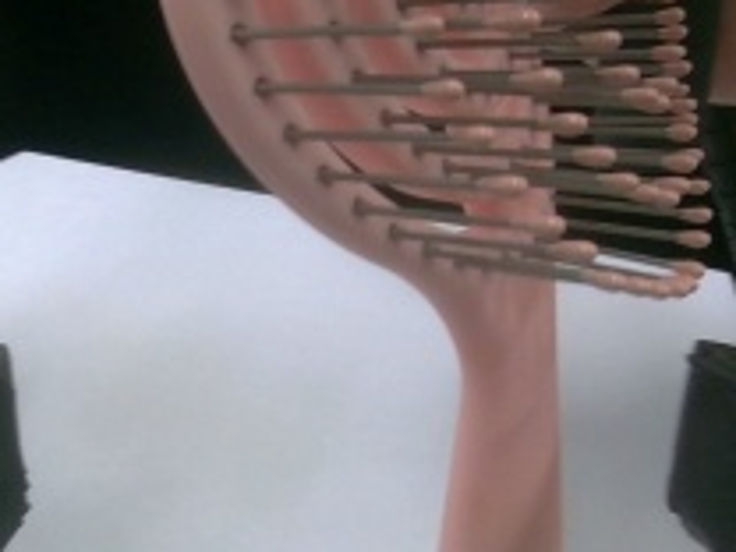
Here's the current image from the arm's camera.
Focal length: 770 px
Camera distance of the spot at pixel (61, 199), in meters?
The spot at pixel (61, 199) sits about 0.474 m away.

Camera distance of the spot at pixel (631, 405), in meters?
The spot at pixel (631, 405) sits about 0.345 m away.

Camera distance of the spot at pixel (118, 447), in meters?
The spot at pixel (118, 447) sits about 0.272 m away.

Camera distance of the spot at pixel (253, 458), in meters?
The spot at pixel (253, 458) sits about 0.277 m away.

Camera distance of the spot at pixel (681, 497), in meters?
The spot at pixel (681, 497) sits about 0.099 m away.

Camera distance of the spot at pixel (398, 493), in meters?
The spot at pixel (398, 493) sits about 0.270 m away.

